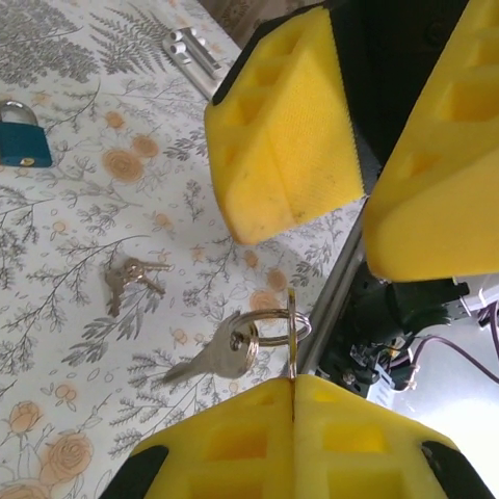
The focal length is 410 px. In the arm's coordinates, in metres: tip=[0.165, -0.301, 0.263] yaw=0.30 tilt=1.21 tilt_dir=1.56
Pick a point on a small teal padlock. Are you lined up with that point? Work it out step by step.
Small teal padlock: at (21, 142)
Where the gripper would land if lowered straight down: (45, 496)
Error right in the picture ~ -0.103 m
Error up in the picture ~ 0.239 m
Picture right, in the arm's axes = (cos(yaw), sin(yaw)) = (cos(0.30), sin(0.30)) = (0.955, 0.296)
Picture up, in the arm's axes = (-sin(yaw), cos(yaw)) = (-0.296, 0.955)
Move = error right * picture right + error up * picture up = -0.103 * (0.955, 0.296) + 0.239 * (-0.296, 0.955) = (-0.169, 0.198) m
Target = tip + move = (0.165, -0.301) + (-0.169, 0.198) = (-0.004, -0.103) m
Distance to move = sqrt((-0.169)**2 + 0.198**2) = 0.260 m
Lined up (within 0.02 m)? 0.260 >= 0.02, so no
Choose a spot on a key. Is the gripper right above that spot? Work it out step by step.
Key: at (115, 280)
Where the gripper would land if lowered straight down: (45, 496)
Error right in the picture ~ 0.003 m
Error up in the picture ~ 0.157 m
Picture right, in the arm's axes = (cos(yaw), sin(yaw)) = (cos(0.30), sin(0.30)) = (0.955, 0.296)
Picture up, in the arm's axes = (-sin(yaw), cos(yaw)) = (-0.296, 0.955)
Move = error right * picture right + error up * picture up = 0.003 * (0.955, 0.296) + 0.157 * (-0.296, 0.955) = (-0.044, 0.151) m
Target = tip + move = (0.165, -0.301) + (-0.044, 0.151) = (0.121, -0.150) m
Distance to move = sqrt((-0.044)**2 + 0.151**2) = 0.157 m
Lined up (within 0.02 m)? 0.157 >= 0.02, so no
